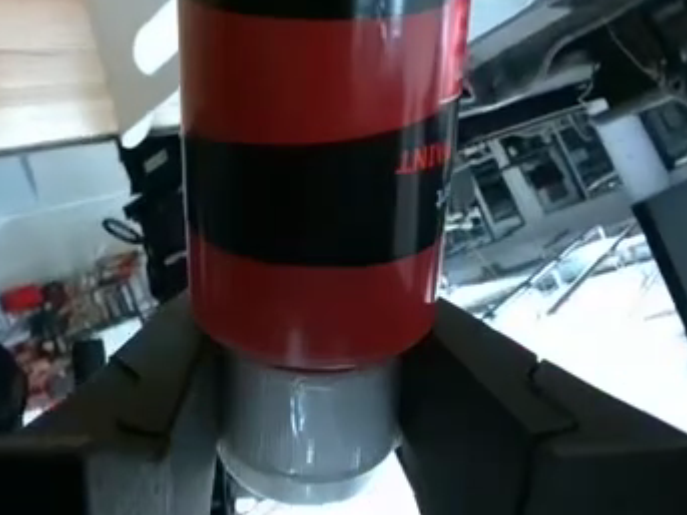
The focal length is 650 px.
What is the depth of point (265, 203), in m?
0.073
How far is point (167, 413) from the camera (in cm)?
6.2
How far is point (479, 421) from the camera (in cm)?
7.0
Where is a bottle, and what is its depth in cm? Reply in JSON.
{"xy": [325, 123], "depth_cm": 6.9}
